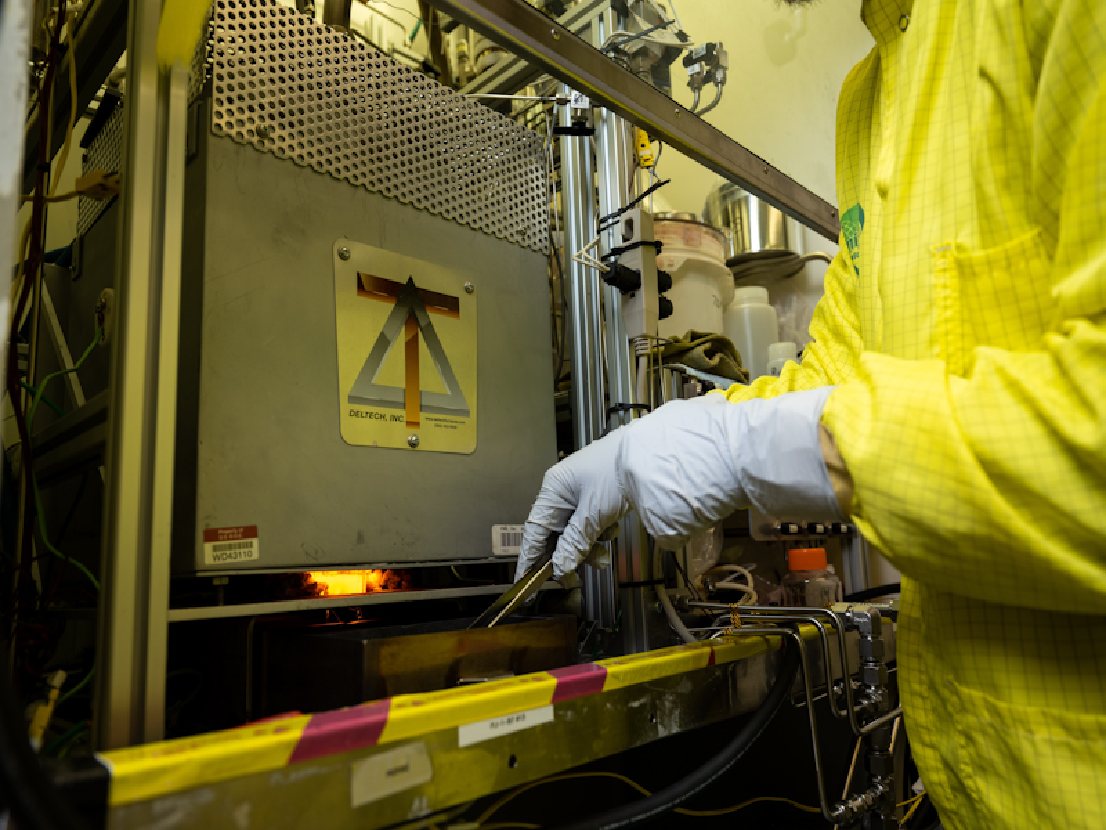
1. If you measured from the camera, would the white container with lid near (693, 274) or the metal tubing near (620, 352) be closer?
The metal tubing is in front.
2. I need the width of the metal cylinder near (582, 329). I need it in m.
Somewhere near 0.038 meters.
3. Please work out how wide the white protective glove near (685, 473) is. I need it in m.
0.113 meters
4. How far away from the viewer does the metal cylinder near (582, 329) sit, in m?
1.187 meters, roughly.
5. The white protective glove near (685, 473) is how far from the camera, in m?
0.786 meters.
